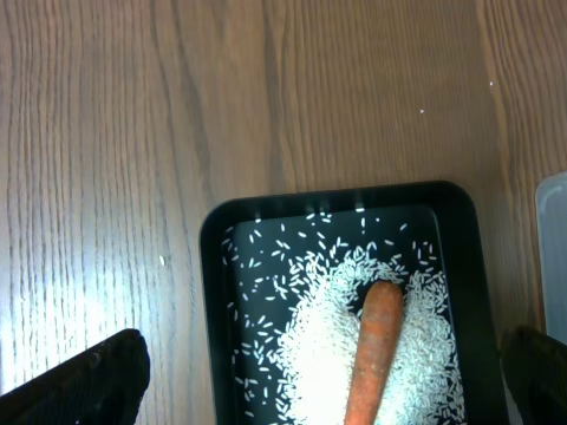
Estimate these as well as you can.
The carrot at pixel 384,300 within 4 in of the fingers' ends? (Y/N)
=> N
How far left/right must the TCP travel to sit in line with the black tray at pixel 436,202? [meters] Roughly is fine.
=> It's 0.09 m right.
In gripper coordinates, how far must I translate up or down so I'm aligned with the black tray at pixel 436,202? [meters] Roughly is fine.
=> Shift 0.05 m down.
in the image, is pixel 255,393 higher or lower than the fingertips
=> In the image, pixel 255,393 appears lower than the fingertips.
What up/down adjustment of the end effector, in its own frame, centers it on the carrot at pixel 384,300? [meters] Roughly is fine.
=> It's 0.10 m down in the gripper's frame.
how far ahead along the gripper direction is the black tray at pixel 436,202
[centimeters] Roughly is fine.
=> That'd be 20 cm.
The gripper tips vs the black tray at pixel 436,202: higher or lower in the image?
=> The gripper tips are lower in the image.
